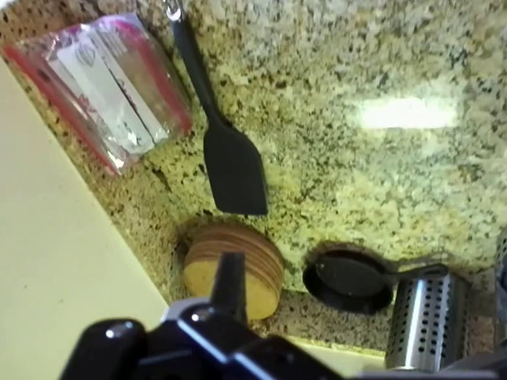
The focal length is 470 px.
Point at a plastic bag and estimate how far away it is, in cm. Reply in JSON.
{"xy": [96, 65], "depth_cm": 55.9}
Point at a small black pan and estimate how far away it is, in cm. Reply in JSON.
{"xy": [350, 280], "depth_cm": 83.4}
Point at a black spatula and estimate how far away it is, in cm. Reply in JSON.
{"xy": [230, 152], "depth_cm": 69.3}
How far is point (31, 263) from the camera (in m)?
0.620
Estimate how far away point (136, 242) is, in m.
0.792
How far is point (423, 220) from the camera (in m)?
0.684
